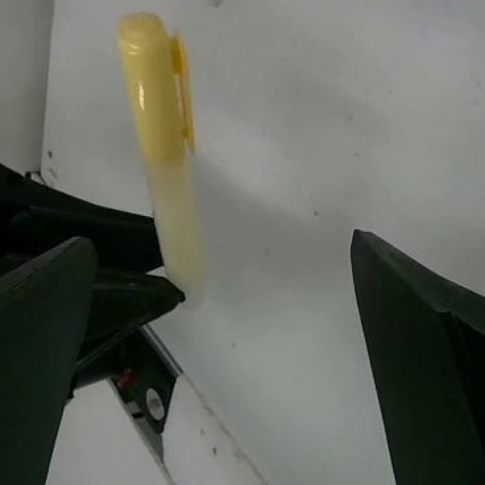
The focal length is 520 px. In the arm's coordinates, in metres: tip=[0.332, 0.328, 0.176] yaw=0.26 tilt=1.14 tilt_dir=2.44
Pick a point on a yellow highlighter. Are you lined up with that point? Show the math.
Yellow highlighter: pixel (152, 54)
Going straight down, the gripper lands at: (475, 210)
Offset right in the picture ≈ -0.005 m
Offset up in the picture ≈ 0.053 m
Picture right, in the arm's axes = (cos(yaw), sin(yaw)) = (cos(0.26), sin(0.26)) = (0.966, 0.257)
Picture up, in the arm's axes = (-sin(yaw), cos(yaw)) = (-0.257, 0.966)
Move = offset right * picture right + offset up * picture up = -0.005 * (0.966, 0.257) + 0.053 * (-0.257, 0.966) = (-0.018, 0.050) m
New position = tip + move = (0.332, 0.328) + (-0.018, 0.050) = (0.314, 0.378) m
Distance to move = sqrt((-0.018)^2 + 0.050^2) = 0.053 m
Lined up (within 0.02 m)? 0.053 >= 0.02, so no
